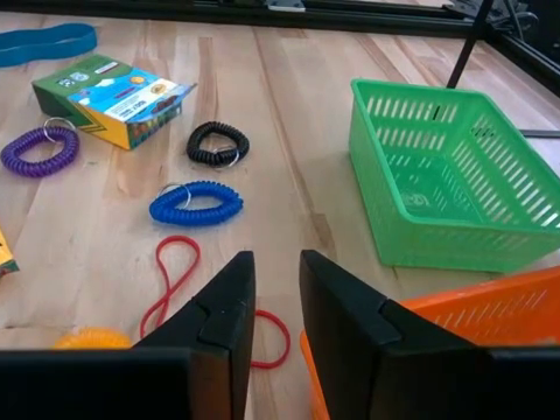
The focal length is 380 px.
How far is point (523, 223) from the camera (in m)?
0.242
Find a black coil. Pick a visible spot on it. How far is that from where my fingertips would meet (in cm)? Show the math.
Where the fingertips would meet: pixel (287, 273), depth ~ 10.9 cm
Black coil: pixel (221, 158), depth ~ 28.9 cm
Ahead = object depth - fingertip depth = 28.9 - 10.9 = 18.0 cm
Right of the fingertips ~ -3.3 cm
Down from the fingertips ~ -5.7 cm
Distance = sqrt(ahead**2 + right**2 + down**2) = sqrt(18.0**2 + (-3.3)**2 + (-5.7)**2) = 19.2 cm
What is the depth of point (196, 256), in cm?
23.4
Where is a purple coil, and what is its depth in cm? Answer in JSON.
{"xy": [36, 169], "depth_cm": 26.4}
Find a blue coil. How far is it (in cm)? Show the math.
Position in the image: (210, 216)
Edge pixels: (152, 203), (242, 203)
Apparent span = 242 - 152 = 90 px
Actual span ~ 5.9 cm
Depth = focal length * actual span / apparent span = 380 * 5.9 / 90 = 24.9 cm
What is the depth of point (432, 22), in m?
0.536
